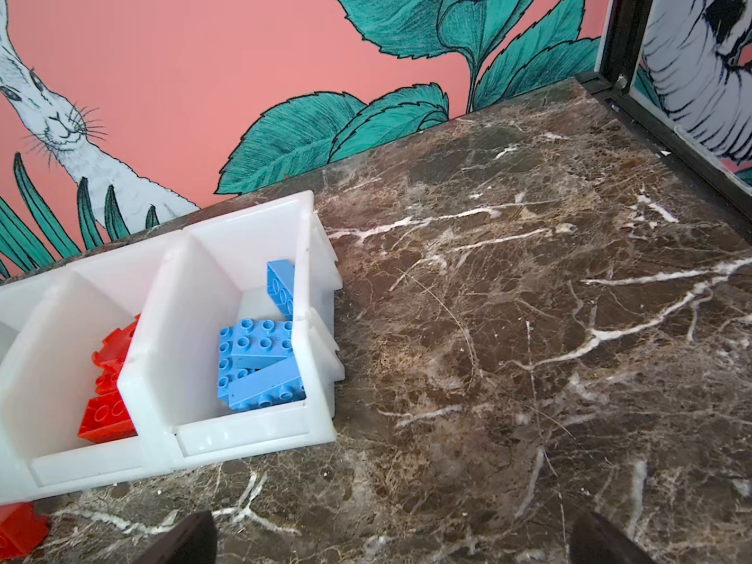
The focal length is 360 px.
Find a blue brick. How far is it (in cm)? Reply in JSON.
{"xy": [279, 269], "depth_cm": 31.5}
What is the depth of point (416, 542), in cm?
21.1
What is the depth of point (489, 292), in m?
0.292
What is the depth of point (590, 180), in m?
0.328
